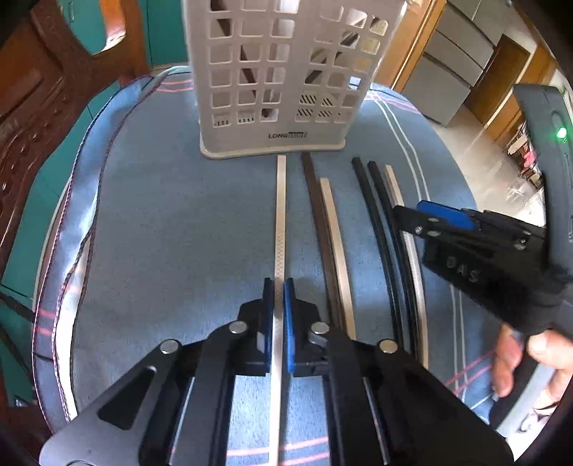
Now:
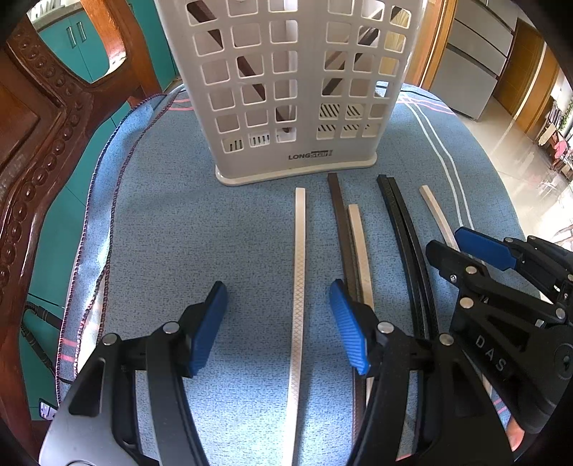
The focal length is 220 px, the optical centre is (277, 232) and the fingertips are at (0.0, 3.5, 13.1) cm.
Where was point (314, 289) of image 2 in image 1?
[291, 248]
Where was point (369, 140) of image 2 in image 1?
[340, 126]
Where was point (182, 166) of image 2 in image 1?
[169, 139]
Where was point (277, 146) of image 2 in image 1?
[259, 124]
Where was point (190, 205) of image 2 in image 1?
[175, 174]
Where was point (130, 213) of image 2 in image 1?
[118, 180]
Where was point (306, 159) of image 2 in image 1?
[283, 139]
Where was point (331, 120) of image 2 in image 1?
[309, 106]
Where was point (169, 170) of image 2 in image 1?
[157, 142]
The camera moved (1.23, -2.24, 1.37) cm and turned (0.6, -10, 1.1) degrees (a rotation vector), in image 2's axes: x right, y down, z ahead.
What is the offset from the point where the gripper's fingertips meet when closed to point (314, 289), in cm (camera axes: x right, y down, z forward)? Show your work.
Same point in image 1: (291, 248)
Lens distortion: small
Corrected for the turn = (291, 248) rotated by (-0.6, 10, -1.1) degrees = (331, 250)
Shift in y = 250 - 289 = -39 px
Pixels from centre = 250 - 232 = 18 px
Depth = (focal length * move down - pixels from centre * move ahead) / shift = (220 * (-2.24) - 18 * 1.37) / (-39) = (-492.8 - 24.66) / (-39) = -517.46 / (-39) = 13.3 cm
Right of the camera = (x - centre x) * depth / focal length = (314 - 277) * 13.3 / 220 = 2.2 cm
Down from the camera = (y - centre y) * depth / focal length = (289 - 232) * 13.3 / 220 = 3.4 cm
Offset = (right, down, depth) - fingertips = (2.2, 3.4, 13.3) - (0.0, 3.5, 13.1) = (2.2, -0.1, 0.2) cm
Between the fingers? maybe
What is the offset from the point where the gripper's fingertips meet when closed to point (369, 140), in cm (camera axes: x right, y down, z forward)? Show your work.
Same point in image 1: (340, 126)
Lens distortion: too large to triangulate
Estimated depth ~ 14.7 cm
Right of the camera ~ 7.0 cm
Down from the camera ~ -7.1 cm
Offset = (right, down, depth) - fingertips = (7.0, -7.1, 14.7) - (0.0, 3.5, 13.1) = (7.0, -10.6, 1.6) cm
Between the fingers? no
